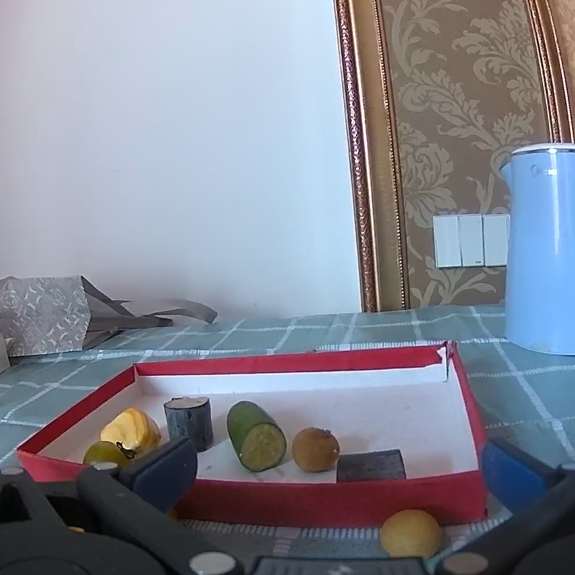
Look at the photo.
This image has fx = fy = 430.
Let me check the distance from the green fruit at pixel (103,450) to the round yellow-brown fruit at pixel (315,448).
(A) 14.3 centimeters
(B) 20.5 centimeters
A
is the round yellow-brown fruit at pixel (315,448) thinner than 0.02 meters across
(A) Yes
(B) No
B
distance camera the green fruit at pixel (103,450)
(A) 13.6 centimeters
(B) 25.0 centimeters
B
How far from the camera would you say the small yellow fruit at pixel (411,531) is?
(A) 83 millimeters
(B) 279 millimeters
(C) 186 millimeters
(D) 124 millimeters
C
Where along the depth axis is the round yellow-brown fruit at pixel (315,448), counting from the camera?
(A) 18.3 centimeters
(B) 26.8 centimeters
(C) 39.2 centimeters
B
